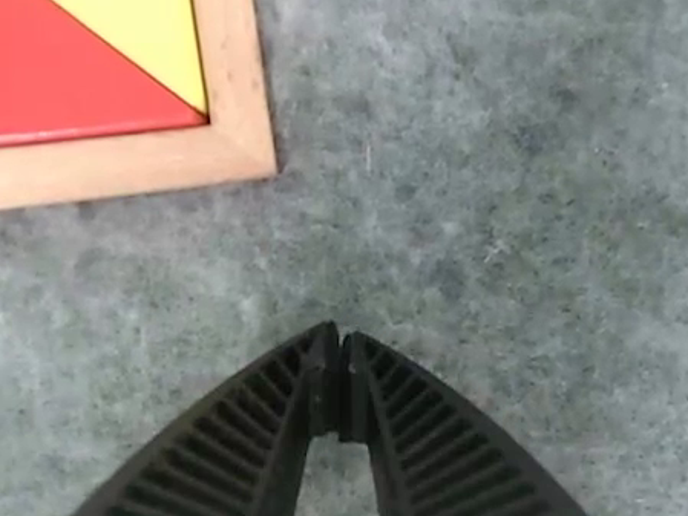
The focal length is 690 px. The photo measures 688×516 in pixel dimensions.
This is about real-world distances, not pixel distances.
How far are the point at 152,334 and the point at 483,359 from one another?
0.206ft

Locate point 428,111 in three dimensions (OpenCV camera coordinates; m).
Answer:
(0.016, -0.028, 0.130)

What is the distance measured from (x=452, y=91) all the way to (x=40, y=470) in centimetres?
10.3

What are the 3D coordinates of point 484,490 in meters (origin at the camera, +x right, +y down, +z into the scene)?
(0.018, 0.030, 0.088)

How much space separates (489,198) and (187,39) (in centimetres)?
6.2

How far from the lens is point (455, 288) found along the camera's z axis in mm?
134

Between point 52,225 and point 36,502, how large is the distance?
0.166 ft

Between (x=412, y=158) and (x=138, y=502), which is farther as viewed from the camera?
(x=412, y=158)

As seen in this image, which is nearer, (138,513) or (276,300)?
(138,513)

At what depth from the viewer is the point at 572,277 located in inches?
5.31

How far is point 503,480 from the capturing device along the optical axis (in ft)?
0.293

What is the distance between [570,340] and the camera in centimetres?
13.6

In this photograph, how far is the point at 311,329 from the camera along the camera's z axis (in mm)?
126

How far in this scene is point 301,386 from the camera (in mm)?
109

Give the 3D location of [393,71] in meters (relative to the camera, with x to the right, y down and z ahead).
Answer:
(0.009, -0.035, 0.129)

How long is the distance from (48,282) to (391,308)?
6.2 cm

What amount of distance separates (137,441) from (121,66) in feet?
0.221

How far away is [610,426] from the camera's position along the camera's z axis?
0.453 feet

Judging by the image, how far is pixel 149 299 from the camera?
130 mm

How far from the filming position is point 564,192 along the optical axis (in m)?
0.133

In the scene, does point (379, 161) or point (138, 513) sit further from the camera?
point (379, 161)
